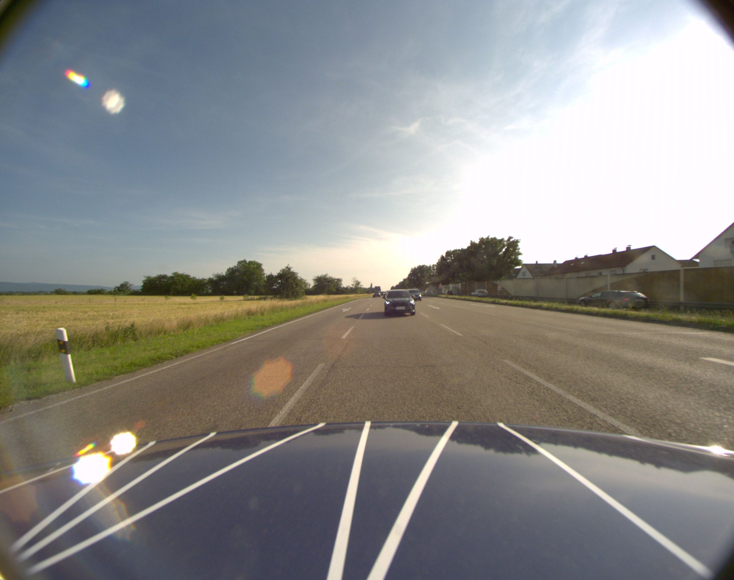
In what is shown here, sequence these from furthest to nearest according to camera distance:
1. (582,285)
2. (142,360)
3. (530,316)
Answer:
(582,285), (530,316), (142,360)

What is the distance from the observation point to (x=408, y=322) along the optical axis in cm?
1242

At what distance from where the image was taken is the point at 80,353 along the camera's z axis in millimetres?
7959

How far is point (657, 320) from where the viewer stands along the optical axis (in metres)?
9.56

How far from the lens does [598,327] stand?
9.12m

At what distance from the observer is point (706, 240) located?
34267mm

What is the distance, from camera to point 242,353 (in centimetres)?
742

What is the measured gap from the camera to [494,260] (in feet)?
191

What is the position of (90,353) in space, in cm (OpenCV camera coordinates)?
(-868, 189, 805)

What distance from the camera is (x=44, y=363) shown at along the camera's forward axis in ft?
23.5

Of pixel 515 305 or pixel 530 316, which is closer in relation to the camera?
pixel 530 316

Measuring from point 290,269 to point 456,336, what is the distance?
36064 mm

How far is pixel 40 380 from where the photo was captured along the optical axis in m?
5.50

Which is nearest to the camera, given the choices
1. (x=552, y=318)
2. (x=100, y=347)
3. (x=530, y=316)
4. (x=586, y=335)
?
(x=586, y=335)

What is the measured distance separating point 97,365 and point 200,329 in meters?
5.76

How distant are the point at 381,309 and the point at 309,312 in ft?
17.9

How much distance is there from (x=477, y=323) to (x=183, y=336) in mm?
11944

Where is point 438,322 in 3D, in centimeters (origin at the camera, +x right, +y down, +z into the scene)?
(322, 138, 1187)

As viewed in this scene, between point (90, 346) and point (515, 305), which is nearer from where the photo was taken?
point (90, 346)

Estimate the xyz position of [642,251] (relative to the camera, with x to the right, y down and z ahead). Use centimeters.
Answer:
(4866, -724, 4576)

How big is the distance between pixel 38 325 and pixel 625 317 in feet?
87.8

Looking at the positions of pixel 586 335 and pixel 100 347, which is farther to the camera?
pixel 100 347

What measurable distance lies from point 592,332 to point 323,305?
24.0m
